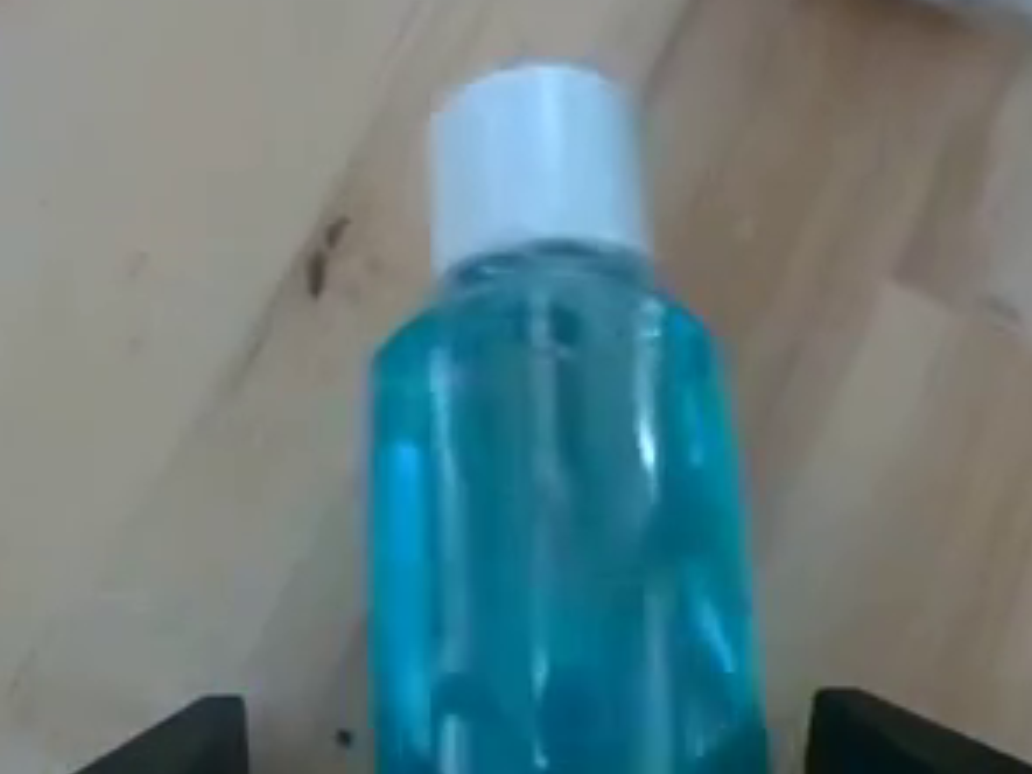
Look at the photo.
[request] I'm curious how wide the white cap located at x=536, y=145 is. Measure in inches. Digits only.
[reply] 0.8
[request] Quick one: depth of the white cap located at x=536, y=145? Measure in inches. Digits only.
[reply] 4.3
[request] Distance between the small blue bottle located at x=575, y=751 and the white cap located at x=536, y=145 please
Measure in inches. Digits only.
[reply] 2.3
